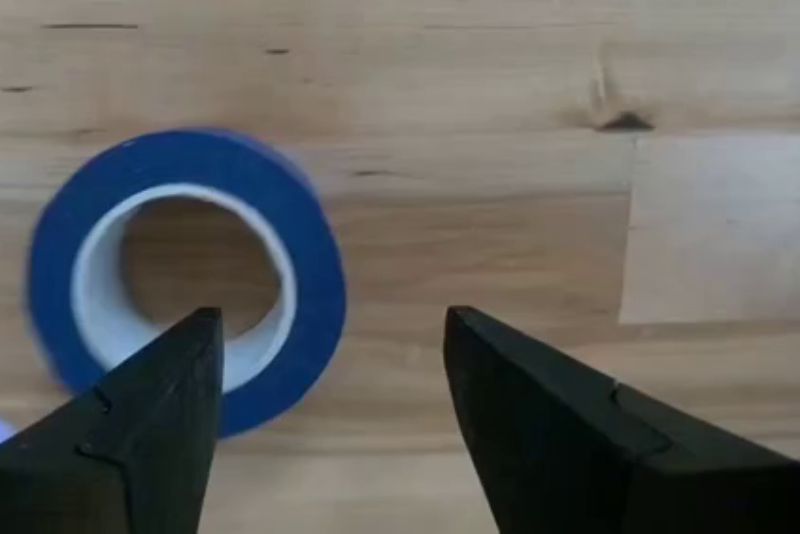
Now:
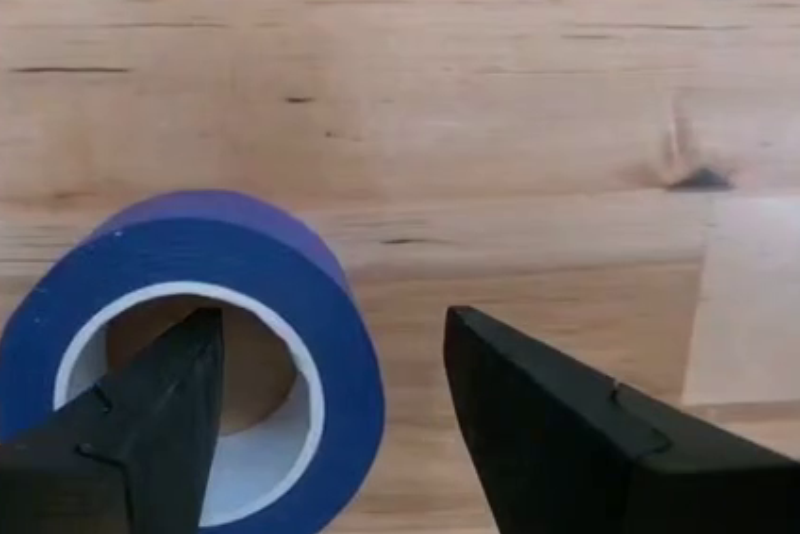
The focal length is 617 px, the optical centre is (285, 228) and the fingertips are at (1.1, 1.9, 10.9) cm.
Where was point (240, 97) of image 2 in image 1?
[229, 49]
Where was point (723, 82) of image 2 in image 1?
[641, 36]
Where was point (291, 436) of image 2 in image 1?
[266, 332]
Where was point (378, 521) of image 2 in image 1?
[341, 425]
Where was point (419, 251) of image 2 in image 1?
[383, 182]
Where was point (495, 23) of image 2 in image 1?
out of view
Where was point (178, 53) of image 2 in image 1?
[180, 12]
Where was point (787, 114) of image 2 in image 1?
[699, 65]
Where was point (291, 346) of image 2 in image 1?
[269, 243]
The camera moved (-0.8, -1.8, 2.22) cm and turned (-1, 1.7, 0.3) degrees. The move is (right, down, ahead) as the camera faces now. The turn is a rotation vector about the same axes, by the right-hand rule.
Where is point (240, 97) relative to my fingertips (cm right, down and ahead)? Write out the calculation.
In image 1: (229, 49)
Lens distortion: small
Corrected for the turn = (229, 49) rotated by (1, -1.7, -0.3) degrees = (209, 37)
Shift in y = 37 - 97 = -60 px
Pixels from centre = 37 - 228 = -191 px
Depth = (focal length * move down - pixels from centre * move ahead) / shift = (617 * (-1.8) - (-191) * 2.22) / (-60) = (-1110.6 - (-424.02)) / (-60) = -686.58 / (-60) = 11.4 cm
Right of the camera = (x - centre x) * depth / focal length = (240 - 285) * 11.4 / 617 = -0.8 cm
Down from the camera = (y - centre y) * depth / focal length = (97 - 228) * 11.4 / 617 = -2.4 cm
From the fingertips = (right, down, depth) - fingertips = (-0.8, -2.4, 11.4) - (1.1, 1.9, 10.9) = (-1.9, -4.3, 0.5) cm
Between the fingers? no
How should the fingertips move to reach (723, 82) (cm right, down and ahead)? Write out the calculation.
In image 1: (641, 36)
Lens distortion: small
Corrected for the turn = (641, 36) rotated by (1, -1.7, -0.3) degrees = (618, 26)
Shift in x = 618 - 723 = -105 px
Pixels from centre = 618 - 285 = 333 px
Depth = (focal length * move right - pixels from centre * move ahead) / shift = (617 * (-0.8) - 333 * 2.22) / (-105) = (-493.6 - 739.26) / (-105) = -1232.86 / (-105) = 11.7 cm
Right of the camera = (x - centre x) * depth / focal length = (723 - 285) * 11.7 / 617 = 8.3 cm
Down from the camera = (y - centre y) * depth / focal length = (82 - 228) * 11.7 / 617 = -2.8 cm
From the fingertips = (right, down, depth) - fingertips = (8.3, -2.8, 11.7) - (1.1, 1.9, 10.9) = (7.2, -4.7, 0.8) cm
Between the fingers? no
